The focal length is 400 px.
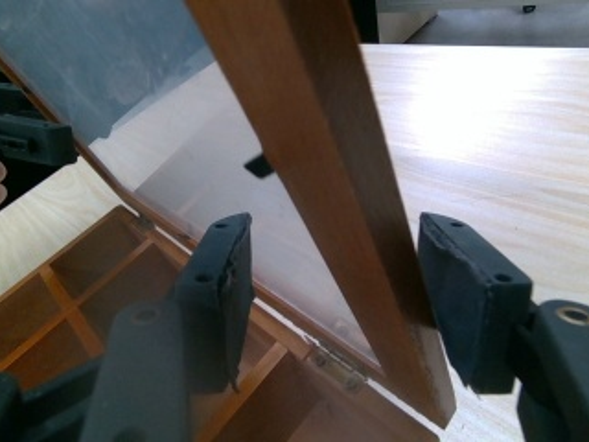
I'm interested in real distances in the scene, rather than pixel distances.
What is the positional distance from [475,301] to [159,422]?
56 millimetres

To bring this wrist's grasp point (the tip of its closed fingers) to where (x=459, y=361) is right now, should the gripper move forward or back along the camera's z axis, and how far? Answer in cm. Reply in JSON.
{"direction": "back", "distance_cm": 3.4}

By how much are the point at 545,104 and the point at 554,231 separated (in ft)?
0.426

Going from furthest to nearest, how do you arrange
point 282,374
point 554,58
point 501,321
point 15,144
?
point 554,58, point 15,144, point 282,374, point 501,321

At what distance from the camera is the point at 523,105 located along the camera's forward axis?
1.004 ft

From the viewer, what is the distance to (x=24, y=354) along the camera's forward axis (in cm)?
21.9

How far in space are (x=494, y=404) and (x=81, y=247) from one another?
269 millimetres

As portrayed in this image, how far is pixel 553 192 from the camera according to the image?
0.787 feet

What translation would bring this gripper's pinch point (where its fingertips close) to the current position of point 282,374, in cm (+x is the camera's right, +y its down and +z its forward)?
(-1.5, 5.7, 5.4)

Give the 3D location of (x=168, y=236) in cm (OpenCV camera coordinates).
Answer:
(-7.9, 1.0, 25.2)

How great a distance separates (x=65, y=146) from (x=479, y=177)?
10.01 inches

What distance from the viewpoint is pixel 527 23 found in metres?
1.797

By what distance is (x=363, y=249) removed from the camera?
0.216ft

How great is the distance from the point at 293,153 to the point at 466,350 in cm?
5.1

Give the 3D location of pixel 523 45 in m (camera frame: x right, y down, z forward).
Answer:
(0.973, -0.748, 1.675)

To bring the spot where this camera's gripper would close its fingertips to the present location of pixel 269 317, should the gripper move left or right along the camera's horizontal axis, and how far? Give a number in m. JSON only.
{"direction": "left", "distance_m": 0.021}

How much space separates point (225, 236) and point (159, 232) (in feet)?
0.623

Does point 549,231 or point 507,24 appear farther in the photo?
point 507,24

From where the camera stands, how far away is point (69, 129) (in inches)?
8.38

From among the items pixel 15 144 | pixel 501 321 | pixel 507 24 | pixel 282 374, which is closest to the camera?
pixel 501 321

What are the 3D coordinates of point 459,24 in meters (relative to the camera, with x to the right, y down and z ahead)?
(0.832, -0.992, 1.999)

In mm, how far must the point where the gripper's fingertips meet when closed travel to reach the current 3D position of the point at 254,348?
136

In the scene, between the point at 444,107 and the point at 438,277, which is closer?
the point at 438,277

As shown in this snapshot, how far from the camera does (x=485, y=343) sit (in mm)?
71

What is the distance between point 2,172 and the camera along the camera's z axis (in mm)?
278

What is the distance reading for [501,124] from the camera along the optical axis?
0.979 ft

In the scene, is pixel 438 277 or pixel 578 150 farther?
pixel 578 150
